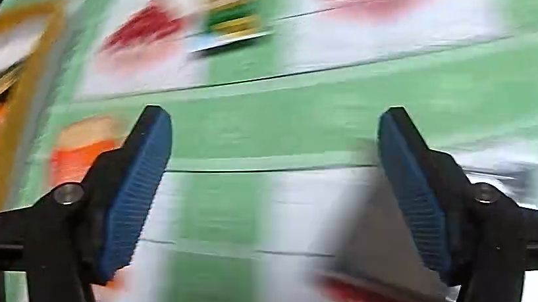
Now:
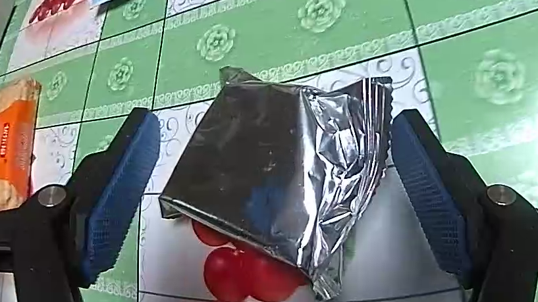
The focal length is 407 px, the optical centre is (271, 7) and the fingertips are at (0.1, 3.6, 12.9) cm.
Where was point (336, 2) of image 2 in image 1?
[461, 84]
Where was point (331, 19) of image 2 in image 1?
[457, 100]
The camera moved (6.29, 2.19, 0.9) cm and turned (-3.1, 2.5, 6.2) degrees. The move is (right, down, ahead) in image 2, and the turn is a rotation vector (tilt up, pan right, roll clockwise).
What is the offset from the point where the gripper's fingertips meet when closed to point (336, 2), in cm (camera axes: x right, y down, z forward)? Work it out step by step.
Same point in image 1: (461, 84)
Lens distortion: too large to triangulate
Depth ≈ 18.9 cm
Right of the camera = (x − centre x) × depth / focal length = (336 − 271) × 18.9 / 407 = 3.0 cm
Down from the camera = (y − centre y) × depth / focal length = (2 − 7) × 18.9 / 407 = -0.2 cm
From the fingertips = (right, down, depth) − fingertips = (3.0, -0.2, 18.9) − (0.1, 3.6, 12.9) = (2.9, -3.8, 6.0) cm
Between the fingers? no
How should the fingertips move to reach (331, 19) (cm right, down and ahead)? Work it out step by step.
Same point in image 1: (457, 100)
Lens distortion: too large to triangulate
Depth ≈ 18.5 cm
Right of the camera = (x − centre x) × depth / focal length = (331 − 271) × 18.5 / 407 = 2.7 cm
Down from the camera = (y − centre y) × depth / focal length = (19 − 7) × 18.5 / 407 = 0.5 cm
From the fingertips = (right, down, depth) − fingertips = (2.7, 0.5, 18.5) − (0.1, 3.6, 12.9) = (2.6, -3.1, 5.6) cm
Between the fingers? no
